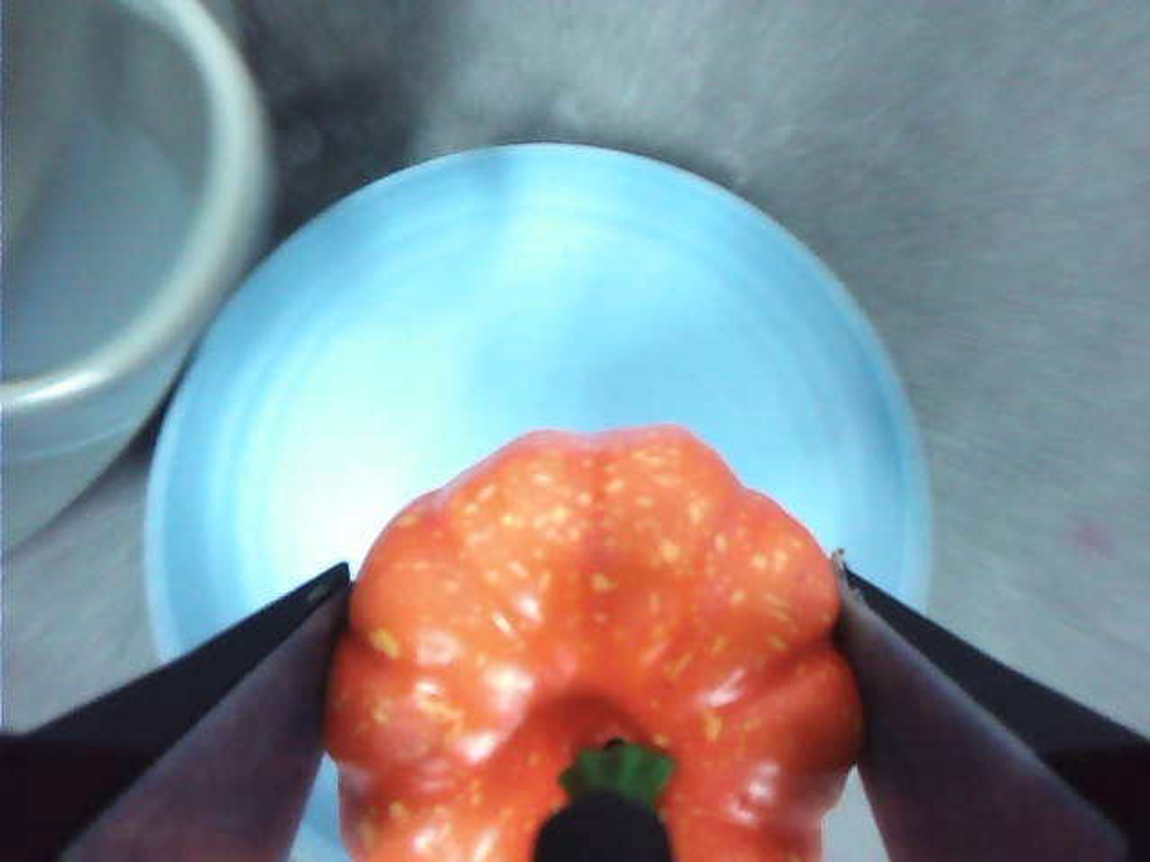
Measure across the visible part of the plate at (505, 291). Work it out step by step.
Actual span ≈ 19.1 cm
Opposite edges: (168, 414), (890, 362)
Apparent span = √((890 − 168)² + (414 − 362)²) = 724 px
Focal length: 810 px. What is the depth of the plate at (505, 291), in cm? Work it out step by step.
Distance from the camera = focal length × actual span / apparent span = 810 × 19.1 / 724 = 21.4 cm
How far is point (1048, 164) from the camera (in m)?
0.263
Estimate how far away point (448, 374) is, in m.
0.236
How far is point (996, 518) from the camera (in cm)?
26.1
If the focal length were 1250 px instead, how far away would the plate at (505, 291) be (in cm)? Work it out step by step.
Distance from the camera = focal length × actual span / apparent span = 1250 × 19.1 / 724 = 33.0 cm
